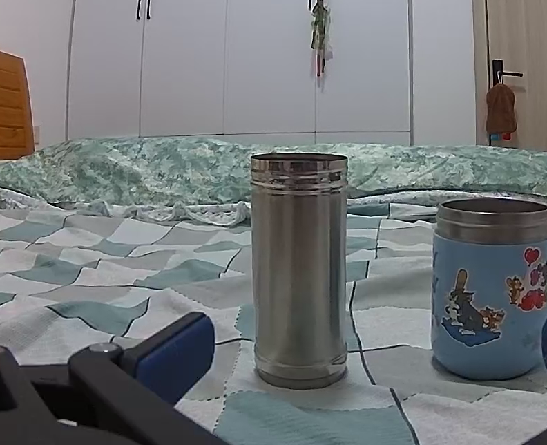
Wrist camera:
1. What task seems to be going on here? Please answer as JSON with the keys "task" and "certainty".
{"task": "possibly reaching for or handling one of the cups with a gripper", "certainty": "low"}
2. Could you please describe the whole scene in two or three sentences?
Two cylindrical containers, one plain metal and one blue with cartoon stickers, stand on a checked cloth that looks like bedding. Dark gripper parts reach in from the bottom edge, and a green and white patterned fabric lies behind the containers. White cabinets and part of a door are in the background.
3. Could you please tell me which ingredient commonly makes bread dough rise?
Yeast.
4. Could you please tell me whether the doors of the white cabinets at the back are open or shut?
They are shut.
5. The spot at [469, 261] — depth in centimetres?
29.9
6. how about the spot at [94, 312], is it farther than 90 cm from the camera
No
7. How far does the camera sit from the blue cartoon cup at [491, 289] in centimetres?
29.3
